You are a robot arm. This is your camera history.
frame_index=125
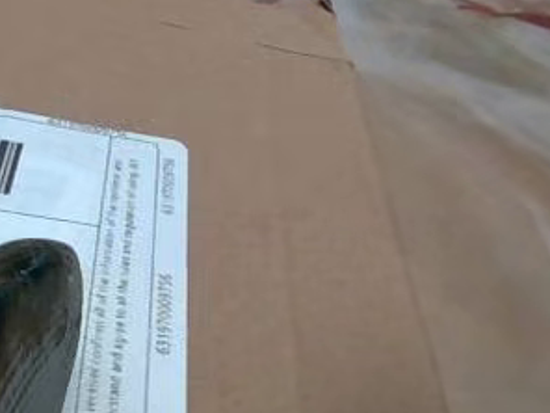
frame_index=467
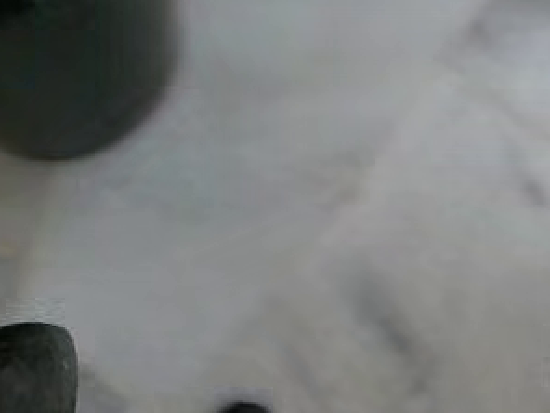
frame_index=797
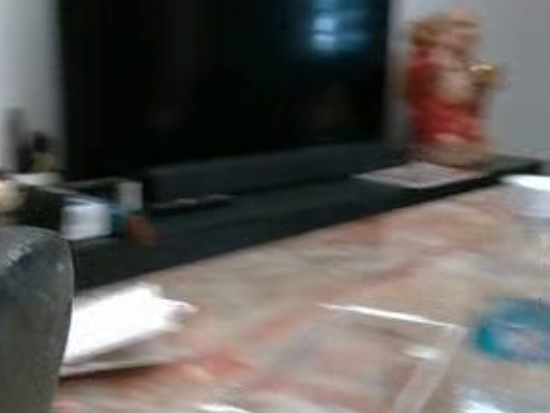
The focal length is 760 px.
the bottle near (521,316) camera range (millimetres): 388
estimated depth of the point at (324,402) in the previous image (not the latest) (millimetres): 634
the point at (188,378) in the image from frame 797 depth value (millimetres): 458
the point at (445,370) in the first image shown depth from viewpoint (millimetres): 142
